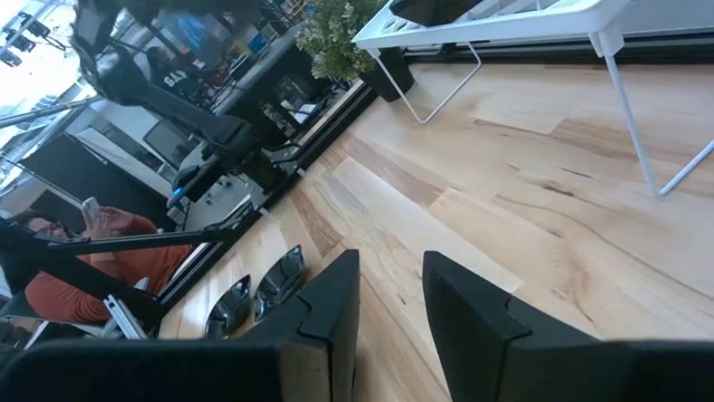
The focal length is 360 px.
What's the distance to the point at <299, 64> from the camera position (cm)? 121.2 centimetres
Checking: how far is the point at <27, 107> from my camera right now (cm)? 338.3 centimetres
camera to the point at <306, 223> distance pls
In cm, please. 57.6 centimetres
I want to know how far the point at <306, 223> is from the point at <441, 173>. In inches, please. 9.6 inches
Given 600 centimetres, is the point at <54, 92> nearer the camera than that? yes
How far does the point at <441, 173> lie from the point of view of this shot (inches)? 16.8 inches
